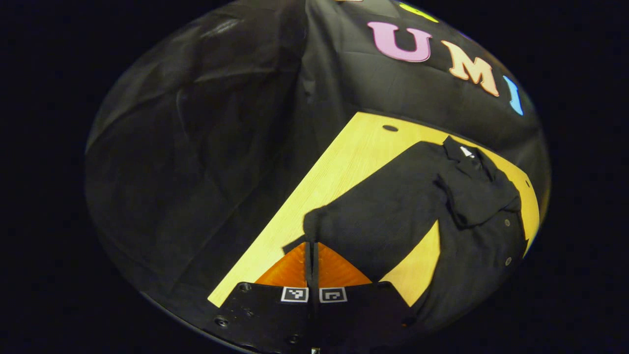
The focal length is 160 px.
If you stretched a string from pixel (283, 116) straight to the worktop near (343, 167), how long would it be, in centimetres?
approx. 41.8 centimeters
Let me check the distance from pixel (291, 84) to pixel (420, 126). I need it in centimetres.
approx. 56.8 centimeters
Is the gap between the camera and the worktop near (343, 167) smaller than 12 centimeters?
no
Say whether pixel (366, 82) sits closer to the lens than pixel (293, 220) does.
no
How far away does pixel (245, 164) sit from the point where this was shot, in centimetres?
approx. 39.6 centimeters
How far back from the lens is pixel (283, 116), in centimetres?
approx. 56.8 centimeters
